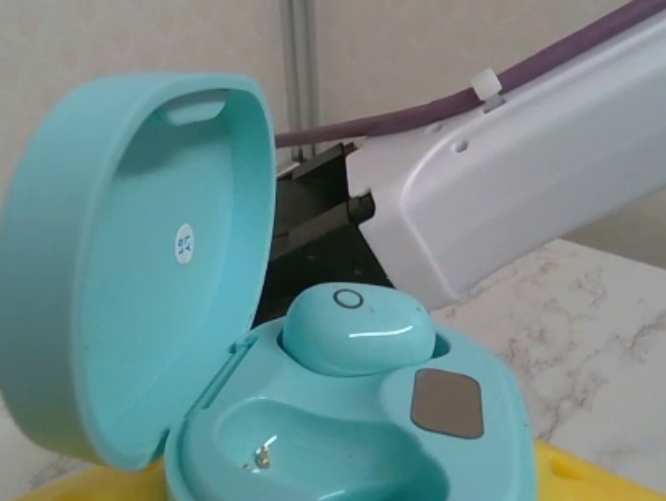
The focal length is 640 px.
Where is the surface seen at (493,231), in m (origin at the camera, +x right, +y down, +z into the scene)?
(0.057, -0.007, 0.226)

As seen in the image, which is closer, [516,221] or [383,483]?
[383,483]

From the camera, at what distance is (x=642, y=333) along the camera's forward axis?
0.600 metres

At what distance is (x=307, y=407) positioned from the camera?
8.2 cm

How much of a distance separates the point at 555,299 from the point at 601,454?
19.9 cm

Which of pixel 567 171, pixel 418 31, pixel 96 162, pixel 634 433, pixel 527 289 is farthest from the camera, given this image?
pixel 418 31

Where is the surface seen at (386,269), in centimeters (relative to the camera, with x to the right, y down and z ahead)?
(1.9, 0.7, 22.6)

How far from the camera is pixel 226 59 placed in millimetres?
809

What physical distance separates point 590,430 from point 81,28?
59.1cm

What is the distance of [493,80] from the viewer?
0.736ft

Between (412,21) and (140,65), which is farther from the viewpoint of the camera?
(412,21)

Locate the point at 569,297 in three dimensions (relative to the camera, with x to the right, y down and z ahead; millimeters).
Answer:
(245, 49, 650)

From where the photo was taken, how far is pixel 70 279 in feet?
0.204

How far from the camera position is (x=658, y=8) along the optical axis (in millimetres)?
209

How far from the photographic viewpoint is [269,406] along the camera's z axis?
0.269 feet

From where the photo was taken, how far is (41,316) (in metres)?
0.063

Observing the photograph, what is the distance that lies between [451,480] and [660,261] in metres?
0.793

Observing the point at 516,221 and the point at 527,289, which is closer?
the point at 516,221

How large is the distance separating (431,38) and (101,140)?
792 millimetres

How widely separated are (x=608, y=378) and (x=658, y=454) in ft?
0.279

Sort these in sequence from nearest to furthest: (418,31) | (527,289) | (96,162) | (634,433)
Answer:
(96,162) → (634,433) → (527,289) → (418,31)

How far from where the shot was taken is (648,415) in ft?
1.687
